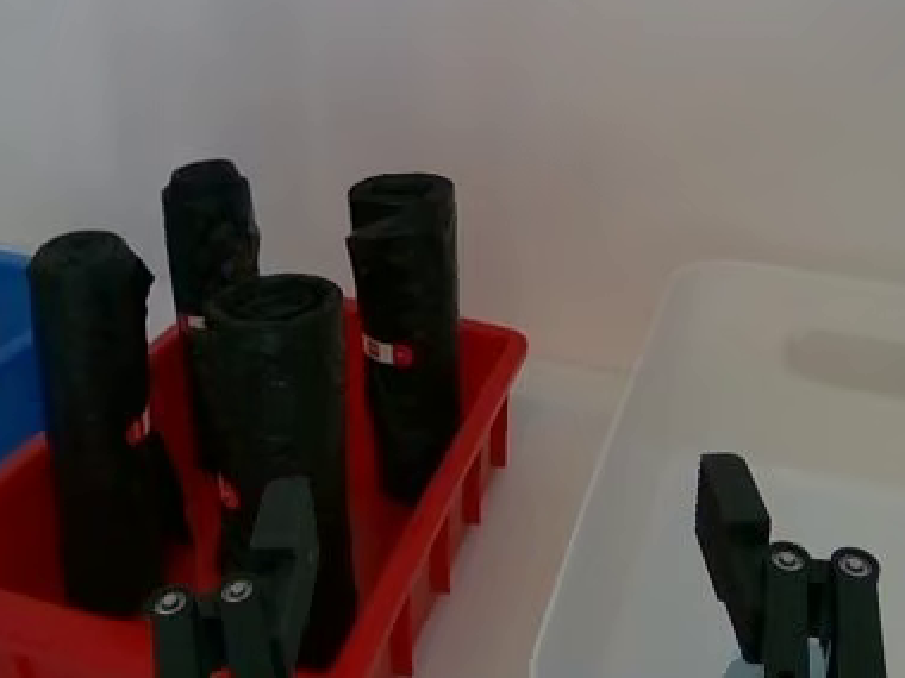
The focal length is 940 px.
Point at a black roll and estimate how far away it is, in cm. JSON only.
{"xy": [401, 243], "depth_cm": 39.8}
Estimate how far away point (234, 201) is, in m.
0.428
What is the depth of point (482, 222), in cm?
58.0
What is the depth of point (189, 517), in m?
0.443
